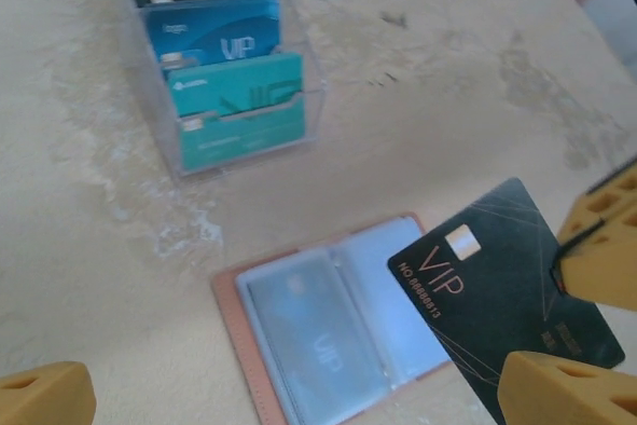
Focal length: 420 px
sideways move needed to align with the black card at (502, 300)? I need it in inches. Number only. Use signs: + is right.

3.0

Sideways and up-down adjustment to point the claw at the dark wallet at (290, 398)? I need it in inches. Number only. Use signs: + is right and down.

not in the image

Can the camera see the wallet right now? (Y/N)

Y

